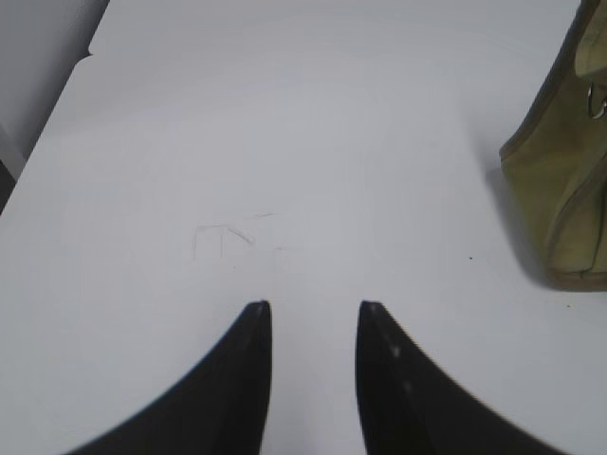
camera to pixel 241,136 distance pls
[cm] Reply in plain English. The estimated depth of pixel 241,136 from the camera is 46.9 centimetres.
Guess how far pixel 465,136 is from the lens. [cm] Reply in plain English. The estimated depth of pixel 465,136 from the camera is 46.5 centimetres.
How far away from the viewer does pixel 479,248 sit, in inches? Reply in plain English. The camera sees pixel 479,248 at a depth of 14.7 inches.
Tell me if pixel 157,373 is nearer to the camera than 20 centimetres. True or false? False.
